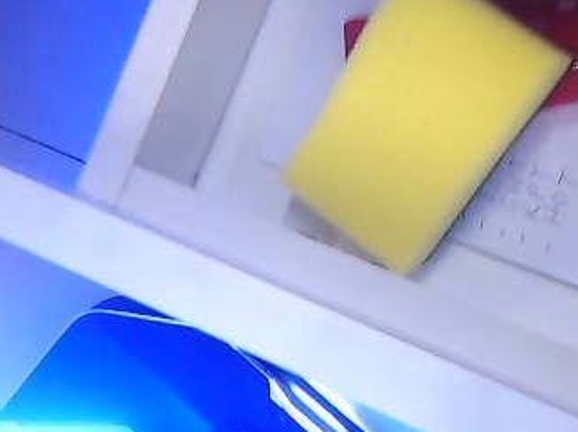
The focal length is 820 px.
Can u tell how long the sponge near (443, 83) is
Approximately 10.0 cm.
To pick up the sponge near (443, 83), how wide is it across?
Close to 6.8 cm.
